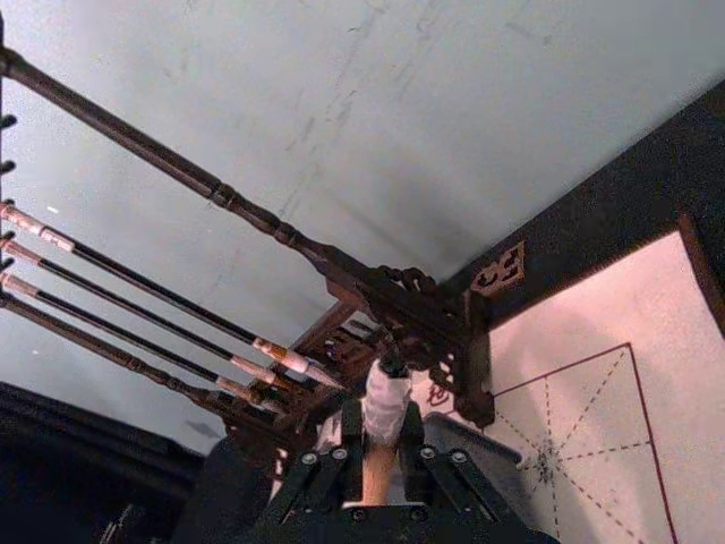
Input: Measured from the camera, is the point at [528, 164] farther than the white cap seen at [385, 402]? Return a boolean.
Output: true
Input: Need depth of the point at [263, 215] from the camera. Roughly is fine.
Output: It's 25cm away.
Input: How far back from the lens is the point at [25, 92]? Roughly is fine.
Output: About 36cm from the camera.
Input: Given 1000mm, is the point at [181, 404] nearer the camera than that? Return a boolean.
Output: true
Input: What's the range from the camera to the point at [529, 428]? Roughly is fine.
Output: Estimated at 24cm.
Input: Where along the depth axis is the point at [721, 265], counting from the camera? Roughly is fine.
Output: Somewhere near 20cm.
